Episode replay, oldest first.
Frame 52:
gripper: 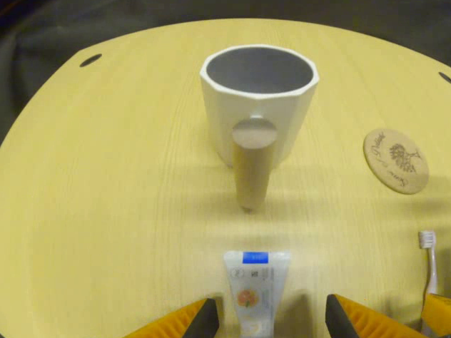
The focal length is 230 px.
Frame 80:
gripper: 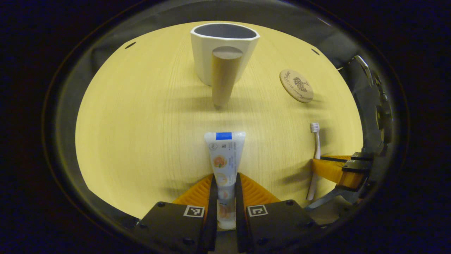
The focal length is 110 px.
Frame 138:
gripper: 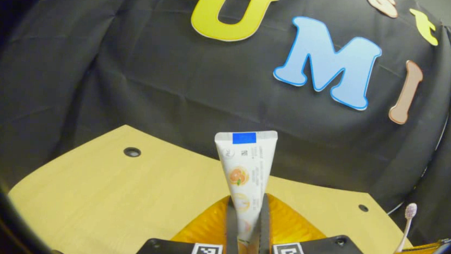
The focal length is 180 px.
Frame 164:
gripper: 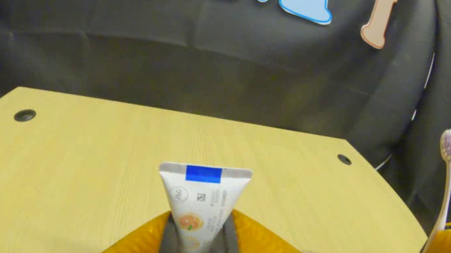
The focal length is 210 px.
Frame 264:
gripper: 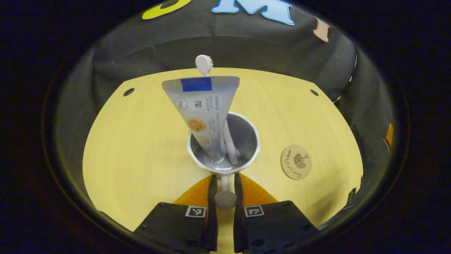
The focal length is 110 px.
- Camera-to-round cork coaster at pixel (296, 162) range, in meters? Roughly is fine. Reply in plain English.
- The distance from the camera to the round cork coaster at pixel (296, 162) is 0.21 metres.
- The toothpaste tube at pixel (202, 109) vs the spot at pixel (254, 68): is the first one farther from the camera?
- no
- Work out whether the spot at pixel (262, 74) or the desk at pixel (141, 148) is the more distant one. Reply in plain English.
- Between the spot at pixel (262, 74) and the desk at pixel (141, 148), the object deeper in the scene is the spot at pixel (262, 74).
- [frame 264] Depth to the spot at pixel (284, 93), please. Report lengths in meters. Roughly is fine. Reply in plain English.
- The picture puts the spot at pixel (284, 93) at a depth of 0.38 metres.
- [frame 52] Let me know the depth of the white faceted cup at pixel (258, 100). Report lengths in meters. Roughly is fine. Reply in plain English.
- The white faceted cup at pixel (258, 100) is at a depth of 0.13 metres.
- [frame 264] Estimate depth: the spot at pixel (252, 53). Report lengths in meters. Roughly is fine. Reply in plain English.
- The range from the camera to the spot at pixel (252, 53) is 0.40 metres.
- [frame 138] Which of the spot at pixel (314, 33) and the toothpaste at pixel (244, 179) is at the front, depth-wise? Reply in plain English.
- Comparing the spot at pixel (314, 33) and the toothpaste at pixel (244, 179), the smaller distance from the camera belongs to the toothpaste at pixel (244, 179).
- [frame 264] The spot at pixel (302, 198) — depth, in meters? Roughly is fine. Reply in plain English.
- Looking through the camera, the spot at pixel (302, 198) is about 0.16 metres away.
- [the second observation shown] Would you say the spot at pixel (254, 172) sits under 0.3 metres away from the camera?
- yes
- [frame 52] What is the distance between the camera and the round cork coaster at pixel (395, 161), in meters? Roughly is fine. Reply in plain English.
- The camera sees the round cork coaster at pixel (395, 161) at a depth of 0.19 metres.
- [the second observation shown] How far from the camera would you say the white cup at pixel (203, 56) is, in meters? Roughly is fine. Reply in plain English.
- The camera's distance to the white cup at pixel (203, 56) comes out to 0.10 metres.
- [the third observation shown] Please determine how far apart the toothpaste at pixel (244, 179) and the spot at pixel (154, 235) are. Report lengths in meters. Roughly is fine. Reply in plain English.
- The spot at pixel (154, 235) lies at a distance from the toothpaste at pixel (244, 179) of about 0.30 metres.
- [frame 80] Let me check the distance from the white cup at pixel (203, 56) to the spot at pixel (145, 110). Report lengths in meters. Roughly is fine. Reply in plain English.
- In the real scene, the white cup at pixel (203, 56) and the spot at pixel (145, 110) are separated by 0.13 metres, point to point.
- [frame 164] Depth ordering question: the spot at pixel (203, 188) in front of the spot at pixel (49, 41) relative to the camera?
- yes
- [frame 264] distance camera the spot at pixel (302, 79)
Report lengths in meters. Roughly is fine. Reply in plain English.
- The distance from the camera to the spot at pixel (302, 79) is 0.52 metres.
